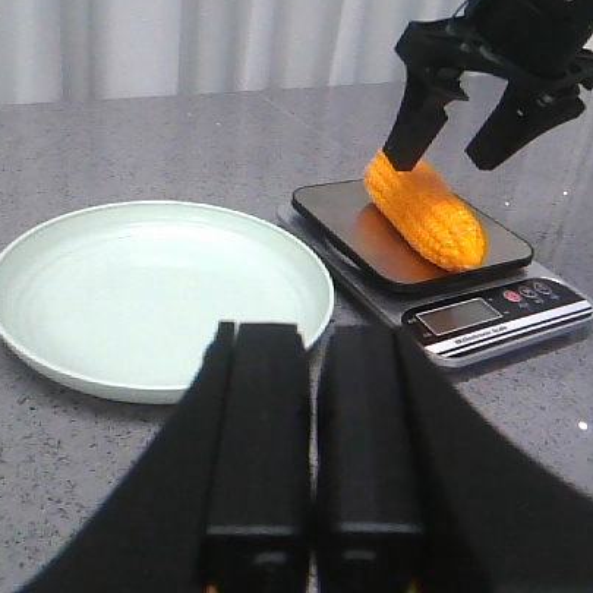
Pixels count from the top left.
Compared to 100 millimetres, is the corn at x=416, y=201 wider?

No

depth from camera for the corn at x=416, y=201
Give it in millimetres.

About 481 millimetres.

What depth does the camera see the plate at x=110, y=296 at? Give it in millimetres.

About 438 millimetres from the camera.

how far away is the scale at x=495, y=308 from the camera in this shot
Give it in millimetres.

Maybe 455 millimetres.

